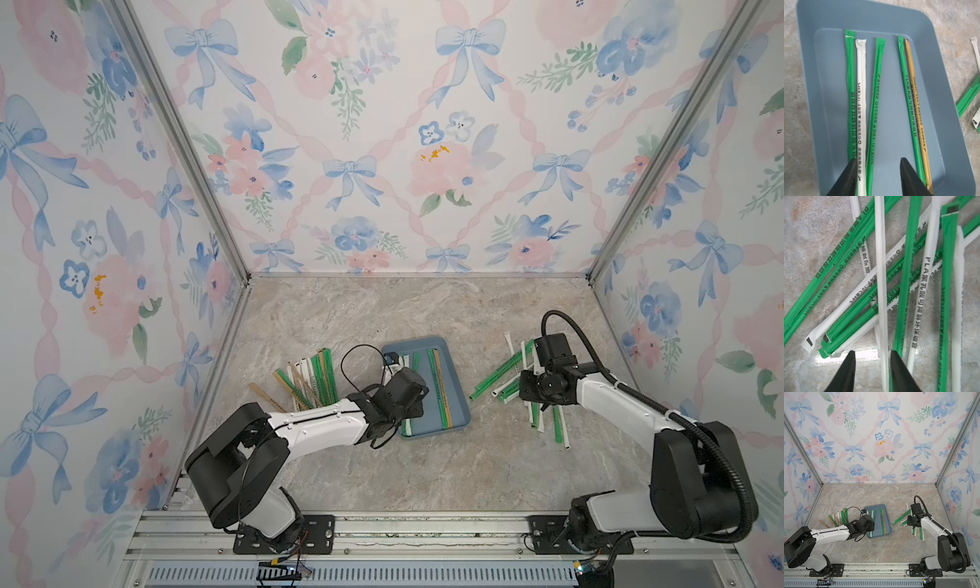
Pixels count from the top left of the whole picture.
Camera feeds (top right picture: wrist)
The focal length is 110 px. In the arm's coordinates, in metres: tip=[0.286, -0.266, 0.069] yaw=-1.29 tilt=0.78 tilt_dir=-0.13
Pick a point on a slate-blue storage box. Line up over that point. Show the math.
Slate-blue storage box: at (830, 84)
Going straight down, the gripper lands at: (867, 151)
Gap right in the picture ≈ -0.048 m
Gap up in the picture ≈ 0.076 m
Picture right, in the arm's axes = (cos(yaw), sin(yaw)) = (cos(-1.29), sin(-1.29)) = (0.277, -0.961)
Picture up, in the arm's axes = (-sin(yaw), cos(yaw)) = (0.961, 0.277)
Move = gap right * picture right + gap up * picture up = -0.048 * (0.277, -0.961) + 0.076 * (0.961, 0.277) = (0.060, 0.067) m
Target = tip + move = (0.286, -0.266) + (0.060, 0.067) = (0.346, -0.199) m
Distance to move = sqrt(0.060^2 + 0.067^2) = 0.090 m
Already lined up (within 0.02 m)? 0.090 >= 0.02, so no
